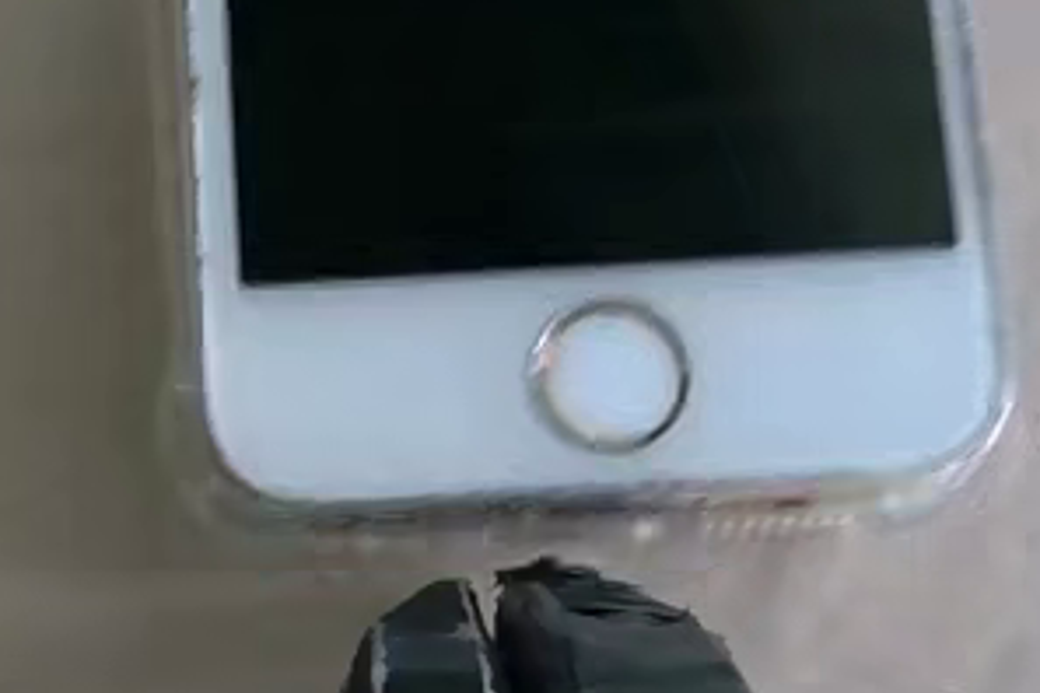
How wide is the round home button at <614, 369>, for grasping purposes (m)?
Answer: 0.011
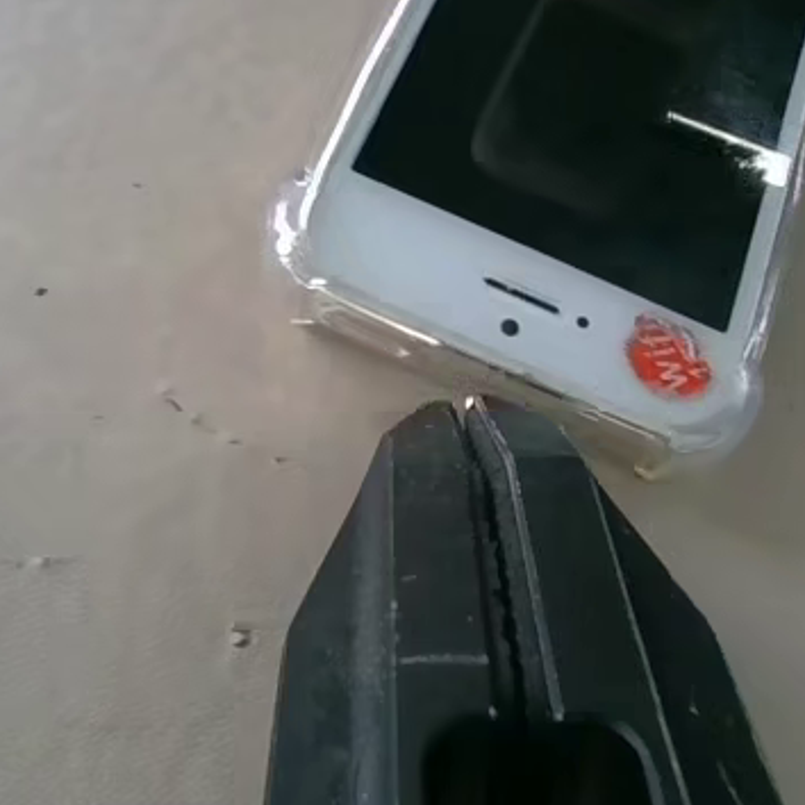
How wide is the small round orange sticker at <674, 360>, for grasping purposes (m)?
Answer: 0.011
